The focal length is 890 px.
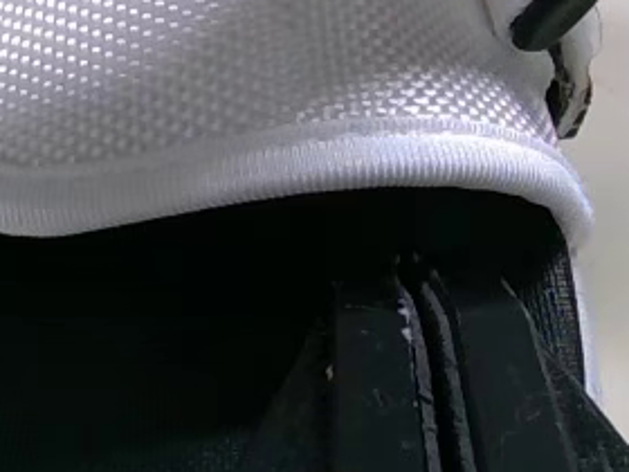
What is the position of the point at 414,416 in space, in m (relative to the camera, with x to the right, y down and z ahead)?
(0.008, 0.013, 0.066)

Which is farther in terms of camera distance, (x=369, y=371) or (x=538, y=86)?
(x=538, y=86)

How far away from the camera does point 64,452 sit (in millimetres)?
96

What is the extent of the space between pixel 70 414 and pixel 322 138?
4.3 centimetres

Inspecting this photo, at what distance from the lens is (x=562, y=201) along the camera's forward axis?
0.306 ft

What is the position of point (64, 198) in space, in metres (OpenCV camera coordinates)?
(-0.024, -0.004, 0.085)

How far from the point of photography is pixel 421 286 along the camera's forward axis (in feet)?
0.27

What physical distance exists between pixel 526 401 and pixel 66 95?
0.171 feet

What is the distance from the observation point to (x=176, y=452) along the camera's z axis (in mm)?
95

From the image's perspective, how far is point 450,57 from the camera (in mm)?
87

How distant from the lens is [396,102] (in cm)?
8.3

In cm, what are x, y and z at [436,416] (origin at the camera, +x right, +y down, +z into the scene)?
(1.0, 1.4, 6.8)

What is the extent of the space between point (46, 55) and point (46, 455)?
0.04 meters

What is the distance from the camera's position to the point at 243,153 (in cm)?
8.1

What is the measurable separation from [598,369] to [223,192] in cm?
5.6

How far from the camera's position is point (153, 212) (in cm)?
8.2

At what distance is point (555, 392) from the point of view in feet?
0.23

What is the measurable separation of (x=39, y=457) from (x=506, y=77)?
0.211 feet

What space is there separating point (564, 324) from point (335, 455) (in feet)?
0.13
